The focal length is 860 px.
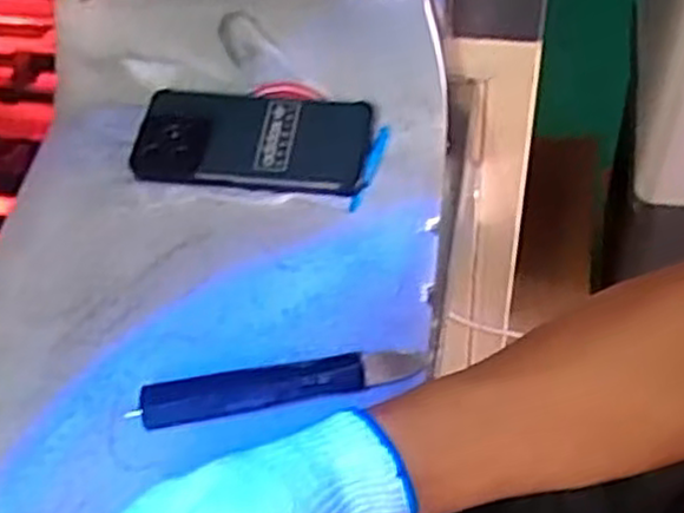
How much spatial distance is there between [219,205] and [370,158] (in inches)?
4.34

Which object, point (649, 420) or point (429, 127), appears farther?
point (429, 127)

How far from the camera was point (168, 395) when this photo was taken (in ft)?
1.695

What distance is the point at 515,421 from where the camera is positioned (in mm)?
415

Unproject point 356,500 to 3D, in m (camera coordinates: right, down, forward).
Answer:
(0.007, 0.115, 0.404)

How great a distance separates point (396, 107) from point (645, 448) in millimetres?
321

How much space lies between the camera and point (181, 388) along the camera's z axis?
1.704 ft

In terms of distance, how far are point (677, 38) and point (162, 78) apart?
0.446 m

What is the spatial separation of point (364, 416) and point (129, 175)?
0.294m

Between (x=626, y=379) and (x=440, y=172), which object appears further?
(x=440, y=172)

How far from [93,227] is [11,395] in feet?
0.420

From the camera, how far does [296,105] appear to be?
0.633 meters

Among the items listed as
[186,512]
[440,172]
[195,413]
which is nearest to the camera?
[186,512]

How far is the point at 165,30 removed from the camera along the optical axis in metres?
0.676

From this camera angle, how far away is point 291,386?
51.5 cm

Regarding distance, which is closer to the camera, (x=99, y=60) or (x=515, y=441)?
(x=515, y=441)

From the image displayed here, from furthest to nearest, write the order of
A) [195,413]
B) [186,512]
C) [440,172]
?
[440,172] → [195,413] → [186,512]

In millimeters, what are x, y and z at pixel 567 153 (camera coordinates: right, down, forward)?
(318, -144, 1193)

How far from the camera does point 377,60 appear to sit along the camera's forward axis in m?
0.624

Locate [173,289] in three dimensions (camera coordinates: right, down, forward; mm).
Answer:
(-108, 22, 579)

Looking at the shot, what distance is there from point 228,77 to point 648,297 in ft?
1.220

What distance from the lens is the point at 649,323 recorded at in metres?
0.415

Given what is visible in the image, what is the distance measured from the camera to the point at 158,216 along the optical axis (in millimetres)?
612
